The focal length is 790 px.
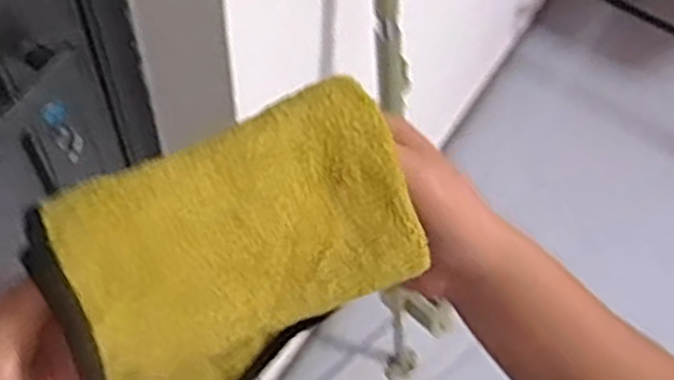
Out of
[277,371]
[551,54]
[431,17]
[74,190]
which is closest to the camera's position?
[74,190]

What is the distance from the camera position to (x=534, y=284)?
0.388 meters

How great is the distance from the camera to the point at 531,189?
2.280 m

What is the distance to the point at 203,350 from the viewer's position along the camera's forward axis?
0.314m

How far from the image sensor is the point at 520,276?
0.383 meters

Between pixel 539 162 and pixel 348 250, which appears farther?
pixel 539 162

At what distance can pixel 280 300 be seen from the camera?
324 millimetres

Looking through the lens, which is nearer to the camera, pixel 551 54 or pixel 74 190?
pixel 74 190

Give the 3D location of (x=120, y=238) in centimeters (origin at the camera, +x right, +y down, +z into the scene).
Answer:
(-8.4, 1.9, 31.1)

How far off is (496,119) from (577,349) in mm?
1819

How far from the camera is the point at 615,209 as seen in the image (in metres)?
2.299

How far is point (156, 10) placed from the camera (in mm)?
787

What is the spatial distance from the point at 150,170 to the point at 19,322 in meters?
0.076

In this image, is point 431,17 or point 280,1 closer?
point 280,1

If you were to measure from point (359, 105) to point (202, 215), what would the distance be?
8.1 cm

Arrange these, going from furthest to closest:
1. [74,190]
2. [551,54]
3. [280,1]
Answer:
[551,54] → [280,1] → [74,190]

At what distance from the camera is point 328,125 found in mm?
334

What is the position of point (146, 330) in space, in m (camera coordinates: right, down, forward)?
(-0.073, 0.054, 0.307)

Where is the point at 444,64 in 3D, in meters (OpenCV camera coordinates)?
(0.262, -0.305, 1.912)

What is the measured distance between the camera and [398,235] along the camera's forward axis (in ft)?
1.089

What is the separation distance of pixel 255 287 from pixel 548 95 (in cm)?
195.2

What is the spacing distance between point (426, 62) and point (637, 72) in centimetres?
62.0

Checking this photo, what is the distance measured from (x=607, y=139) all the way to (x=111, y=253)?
2.083 meters
